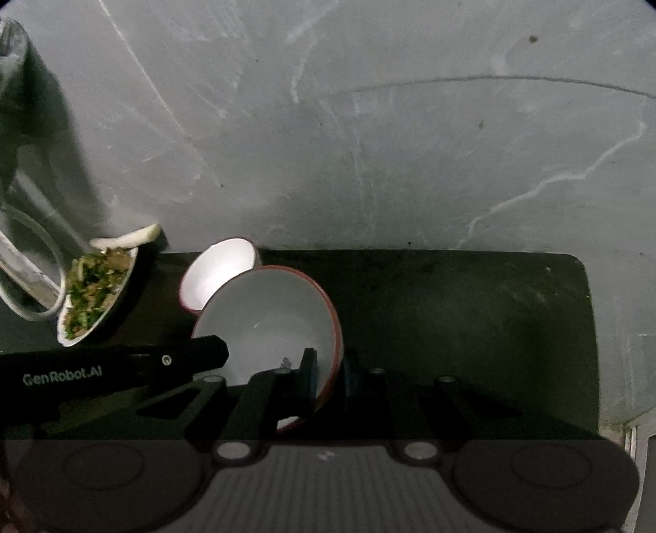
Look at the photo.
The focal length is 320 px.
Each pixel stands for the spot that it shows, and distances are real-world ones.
point-to-point distance pixel (x=511, y=93)–pixel (x=168, y=185) - 31 centimeters
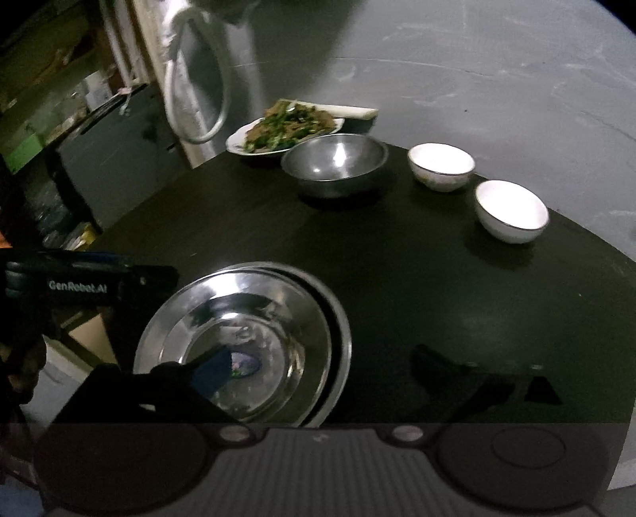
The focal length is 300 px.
point-to-point distance pixel (x=163, y=224)–pixel (x=301, y=33) - 39 centimeters
